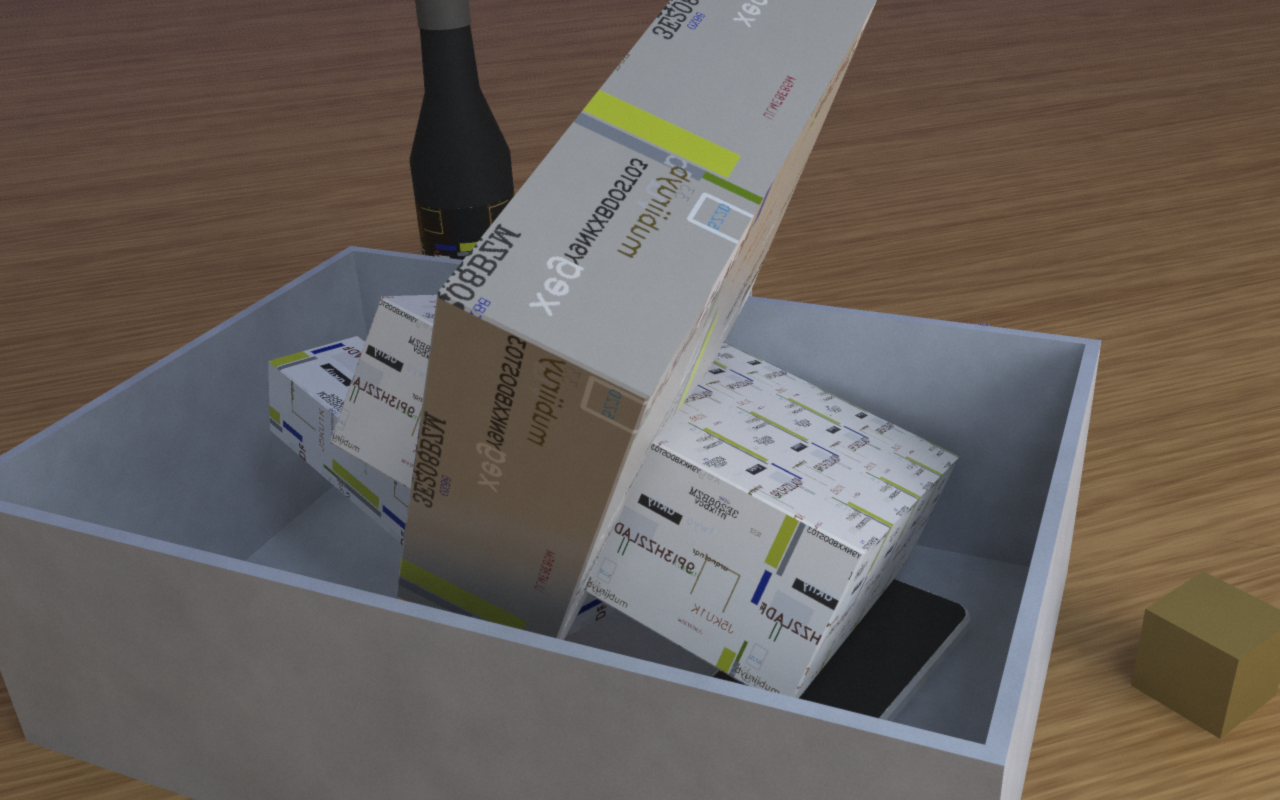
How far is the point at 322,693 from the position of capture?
16.09 inches

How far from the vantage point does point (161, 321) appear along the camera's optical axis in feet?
2.885

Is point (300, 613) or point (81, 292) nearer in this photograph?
point (300, 613)

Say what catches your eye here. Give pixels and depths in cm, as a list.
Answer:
- cube (1209, 653): 46.7 cm

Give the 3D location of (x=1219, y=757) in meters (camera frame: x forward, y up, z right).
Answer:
(0.468, -0.136, 0.221)

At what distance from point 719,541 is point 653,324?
9.6 centimetres

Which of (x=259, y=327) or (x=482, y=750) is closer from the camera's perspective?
(x=482, y=750)

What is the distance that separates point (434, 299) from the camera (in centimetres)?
44.0

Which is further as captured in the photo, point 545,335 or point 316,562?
point 316,562

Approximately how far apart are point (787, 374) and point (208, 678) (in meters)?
0.283

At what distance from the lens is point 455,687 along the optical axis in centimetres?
38.0

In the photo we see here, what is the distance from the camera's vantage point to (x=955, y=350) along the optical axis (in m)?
0.539

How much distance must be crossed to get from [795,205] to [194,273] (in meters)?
0.489

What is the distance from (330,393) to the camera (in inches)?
20.40

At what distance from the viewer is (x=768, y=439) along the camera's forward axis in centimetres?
44.1

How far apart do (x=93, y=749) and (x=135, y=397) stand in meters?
0.144

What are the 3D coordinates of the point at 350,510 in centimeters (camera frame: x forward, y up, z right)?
(64.3, -5.8, -15.1)

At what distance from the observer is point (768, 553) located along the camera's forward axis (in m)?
0.371
